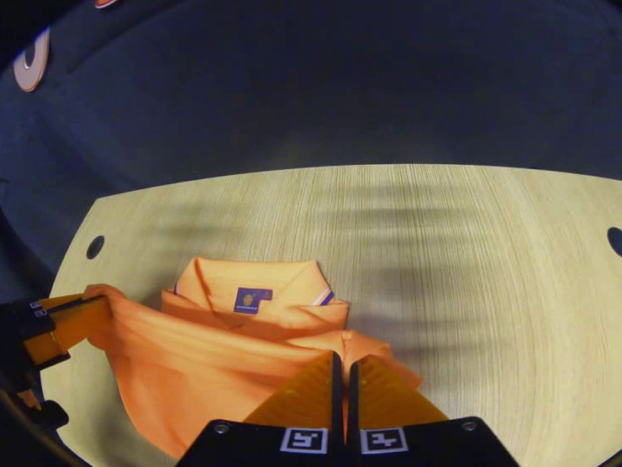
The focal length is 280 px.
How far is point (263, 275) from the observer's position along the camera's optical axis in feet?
0.92

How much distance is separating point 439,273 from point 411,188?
0.447 feet

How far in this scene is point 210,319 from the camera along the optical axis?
0.26m

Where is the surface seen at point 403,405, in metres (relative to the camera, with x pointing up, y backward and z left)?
(-0.078, -0.083, -0.035)

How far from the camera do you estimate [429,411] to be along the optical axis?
7.6 cm

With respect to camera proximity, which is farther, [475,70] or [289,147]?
[289,147]

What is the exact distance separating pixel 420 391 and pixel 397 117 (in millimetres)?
314

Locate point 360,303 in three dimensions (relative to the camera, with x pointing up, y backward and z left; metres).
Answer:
(-0.074, -0.244, -0.045)

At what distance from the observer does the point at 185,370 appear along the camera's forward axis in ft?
0.65

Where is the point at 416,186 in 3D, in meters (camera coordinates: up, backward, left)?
(0.069, -0.321, -0.132)

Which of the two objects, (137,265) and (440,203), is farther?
(137,265)

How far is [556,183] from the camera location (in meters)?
0.26

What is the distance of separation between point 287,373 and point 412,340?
112mm

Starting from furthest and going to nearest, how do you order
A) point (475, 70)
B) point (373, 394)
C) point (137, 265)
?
point (137, 265) → point (475, 70) → point (373, 394)

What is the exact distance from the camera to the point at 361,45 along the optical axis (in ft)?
0.62

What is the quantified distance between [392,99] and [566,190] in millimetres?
291

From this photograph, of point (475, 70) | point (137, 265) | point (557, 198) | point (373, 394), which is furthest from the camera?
point (137, 265)

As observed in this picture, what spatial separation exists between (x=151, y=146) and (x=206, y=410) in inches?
15.82

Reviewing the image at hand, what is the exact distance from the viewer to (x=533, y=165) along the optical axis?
27.8cm

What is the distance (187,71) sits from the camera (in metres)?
0.23

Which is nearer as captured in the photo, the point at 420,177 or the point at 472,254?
the point at 472,254

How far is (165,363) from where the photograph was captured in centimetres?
20.3

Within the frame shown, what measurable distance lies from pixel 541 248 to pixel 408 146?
217 millimetres
